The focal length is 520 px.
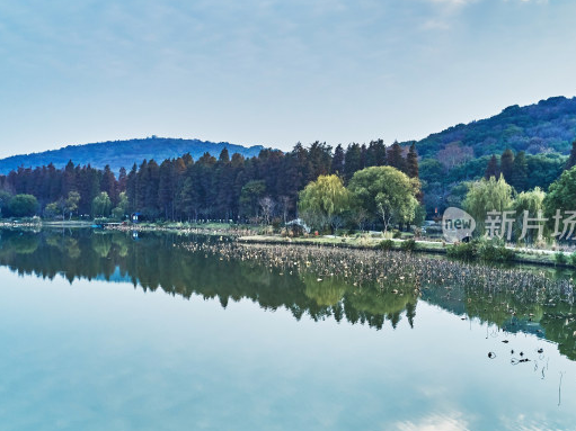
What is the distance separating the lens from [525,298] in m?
20.7

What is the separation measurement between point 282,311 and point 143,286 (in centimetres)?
836

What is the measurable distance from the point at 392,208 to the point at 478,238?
10.8 m

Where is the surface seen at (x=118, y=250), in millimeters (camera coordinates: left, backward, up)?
(14254, -42742, -2946)

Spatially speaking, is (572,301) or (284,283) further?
(284,283)

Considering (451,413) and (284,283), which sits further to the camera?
(284,283)

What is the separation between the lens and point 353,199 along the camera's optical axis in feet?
168

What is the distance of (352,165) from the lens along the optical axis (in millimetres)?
64424

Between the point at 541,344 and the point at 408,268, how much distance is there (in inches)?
609

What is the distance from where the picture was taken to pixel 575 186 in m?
34.0

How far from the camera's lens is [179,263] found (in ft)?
108

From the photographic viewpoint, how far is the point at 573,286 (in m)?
23.6

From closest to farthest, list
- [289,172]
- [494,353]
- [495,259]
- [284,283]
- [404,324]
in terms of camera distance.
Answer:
[494,353], [404,324], [284,283], [495,259], [289,172]

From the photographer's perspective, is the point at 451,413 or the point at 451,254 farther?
the point at 451,254

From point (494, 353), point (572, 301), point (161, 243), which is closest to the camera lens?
point (494, 353)

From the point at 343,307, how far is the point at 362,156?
4692 cm

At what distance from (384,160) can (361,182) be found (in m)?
11.4

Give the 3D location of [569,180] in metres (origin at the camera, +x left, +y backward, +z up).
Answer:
(-17.47, -34.30, 2.16)

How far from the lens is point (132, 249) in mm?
44098

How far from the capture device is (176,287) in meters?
23.6

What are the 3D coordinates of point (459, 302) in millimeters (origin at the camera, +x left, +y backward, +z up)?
(-6457, -20413, -3309)

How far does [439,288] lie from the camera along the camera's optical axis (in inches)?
922

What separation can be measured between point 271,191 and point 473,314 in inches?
2074
